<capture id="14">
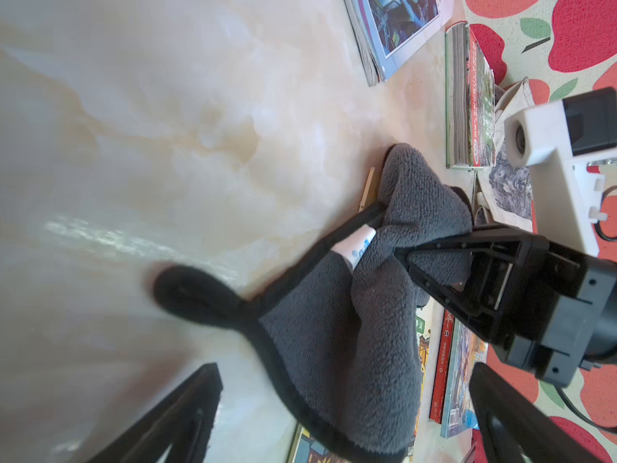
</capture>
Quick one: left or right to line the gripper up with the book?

right

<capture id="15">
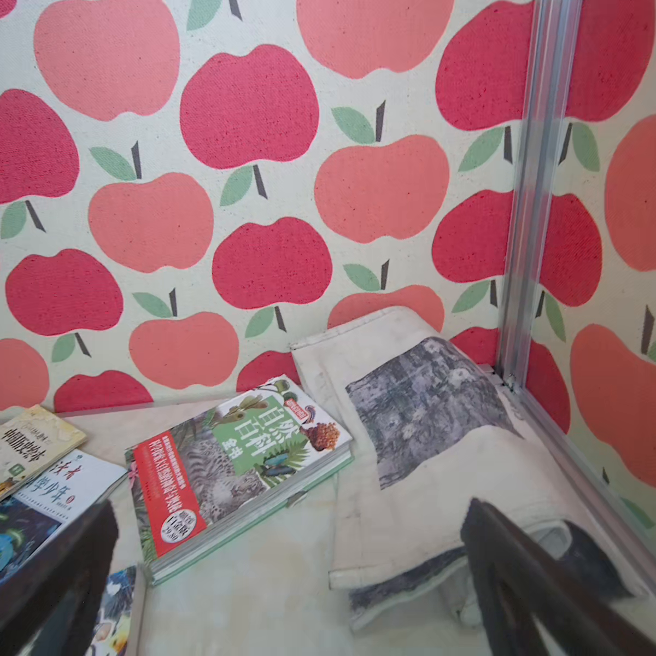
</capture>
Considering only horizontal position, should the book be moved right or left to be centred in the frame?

right

